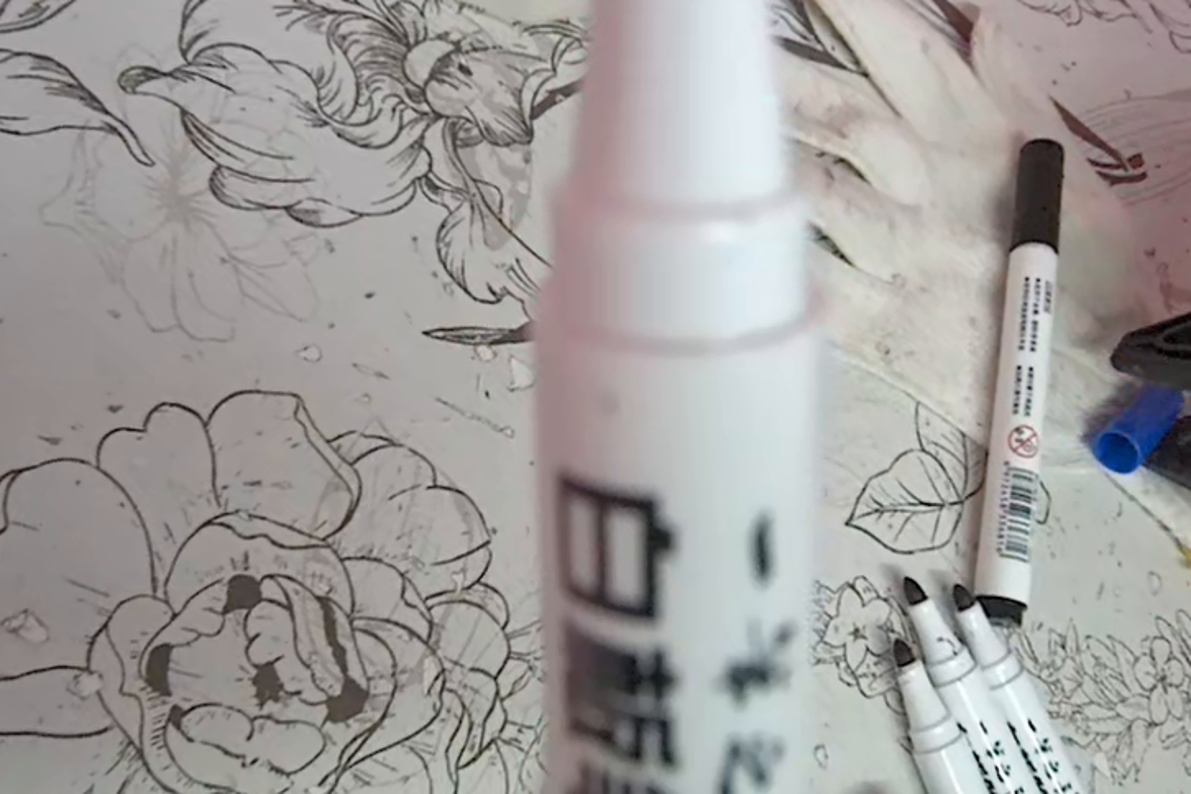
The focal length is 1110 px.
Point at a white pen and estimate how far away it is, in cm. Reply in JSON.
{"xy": [675, 304], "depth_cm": 4.7}
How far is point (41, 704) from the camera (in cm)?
19.7
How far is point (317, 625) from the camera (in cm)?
22.2
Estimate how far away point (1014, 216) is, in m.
0.345
